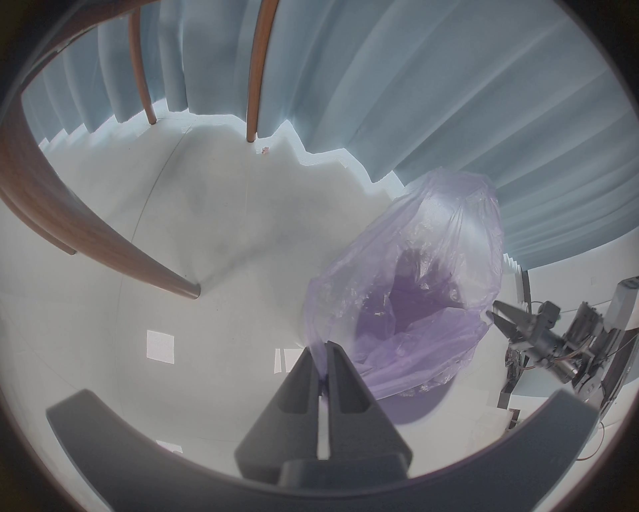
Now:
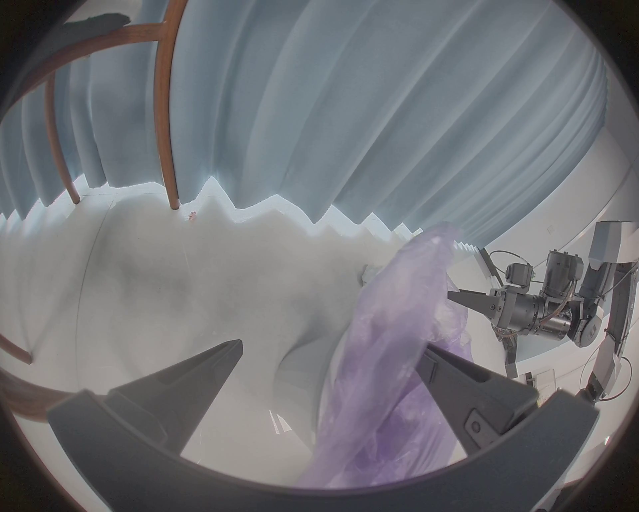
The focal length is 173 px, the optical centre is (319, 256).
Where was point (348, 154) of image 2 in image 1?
[420, 125]
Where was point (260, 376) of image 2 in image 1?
[293, 296]
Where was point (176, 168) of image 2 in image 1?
[261, 104]
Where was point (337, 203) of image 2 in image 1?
[399, 170]
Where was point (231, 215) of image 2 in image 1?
[299, 157]
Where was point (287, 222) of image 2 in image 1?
[348, 175]
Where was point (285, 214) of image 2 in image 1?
[348, 168]
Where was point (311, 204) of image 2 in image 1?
[375, 164]
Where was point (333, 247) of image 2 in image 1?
[384, 210]
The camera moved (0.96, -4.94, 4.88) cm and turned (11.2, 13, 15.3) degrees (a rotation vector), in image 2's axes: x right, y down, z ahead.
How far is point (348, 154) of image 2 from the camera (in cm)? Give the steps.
Match in image 1: (420, 125)
Lens distortion: too large to triangulate
Estimated depth ≈ 35.1 cm
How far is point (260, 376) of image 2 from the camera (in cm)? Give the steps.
Match in image 1: (293, 296)
Lens distortion: too large to triangulate
Estimated depth ≈ 27.5 cm
